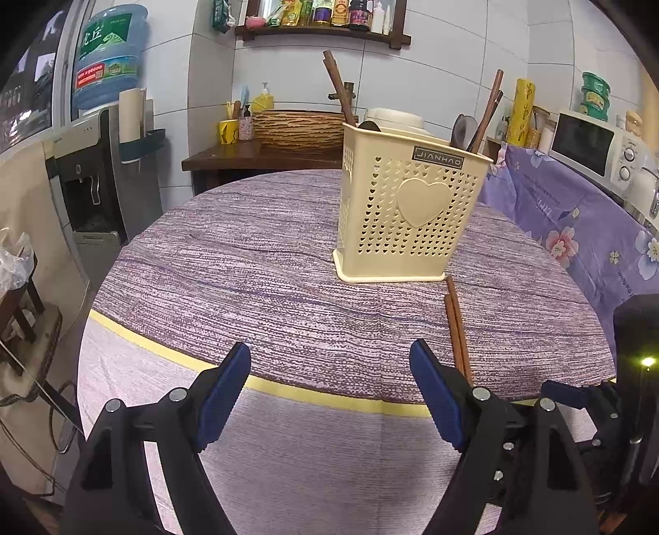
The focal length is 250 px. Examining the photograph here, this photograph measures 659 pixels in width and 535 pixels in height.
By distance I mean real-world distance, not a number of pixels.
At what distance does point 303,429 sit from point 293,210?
321 millimetres

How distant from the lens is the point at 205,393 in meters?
0.073

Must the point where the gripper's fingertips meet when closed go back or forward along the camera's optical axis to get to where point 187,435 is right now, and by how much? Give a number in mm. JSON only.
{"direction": "back", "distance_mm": 76}

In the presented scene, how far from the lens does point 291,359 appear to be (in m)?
0.187

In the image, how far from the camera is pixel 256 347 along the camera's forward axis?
191 mm

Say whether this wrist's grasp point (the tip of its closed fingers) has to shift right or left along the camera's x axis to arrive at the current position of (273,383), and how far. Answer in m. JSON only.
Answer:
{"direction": "left", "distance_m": 0.041}

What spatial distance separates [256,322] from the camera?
0.211 m

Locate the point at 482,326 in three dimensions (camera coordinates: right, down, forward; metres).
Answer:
(0.160, 0.054, 0.229)

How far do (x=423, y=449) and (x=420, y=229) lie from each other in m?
0.195

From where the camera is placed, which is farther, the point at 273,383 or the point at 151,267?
the point at 151,267

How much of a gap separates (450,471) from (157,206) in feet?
3.637

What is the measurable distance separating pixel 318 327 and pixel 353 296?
0.055m

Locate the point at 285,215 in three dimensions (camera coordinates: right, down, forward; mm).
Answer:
(-68, -93, 373)

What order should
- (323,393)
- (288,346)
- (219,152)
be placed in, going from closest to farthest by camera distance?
(323,393)
(288,346)
(219,152)

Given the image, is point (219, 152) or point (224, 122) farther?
point (224, 122)

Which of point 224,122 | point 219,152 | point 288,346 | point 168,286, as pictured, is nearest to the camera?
point 288,346

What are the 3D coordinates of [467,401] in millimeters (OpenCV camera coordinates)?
(47, 43, 69)

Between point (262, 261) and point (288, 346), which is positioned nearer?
point (288, 346)

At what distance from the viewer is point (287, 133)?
680 mm

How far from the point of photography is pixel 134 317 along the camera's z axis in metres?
0.191

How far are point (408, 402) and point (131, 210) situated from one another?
93.5 cm

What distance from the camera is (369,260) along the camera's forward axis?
0.835ft

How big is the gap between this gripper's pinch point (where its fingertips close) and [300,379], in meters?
0.064

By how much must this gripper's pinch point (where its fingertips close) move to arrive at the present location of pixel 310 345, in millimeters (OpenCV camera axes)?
(-16, 21, 69)

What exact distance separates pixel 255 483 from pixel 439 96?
1367 millimetres

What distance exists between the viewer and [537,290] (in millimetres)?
288

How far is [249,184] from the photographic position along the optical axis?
472 millimetres
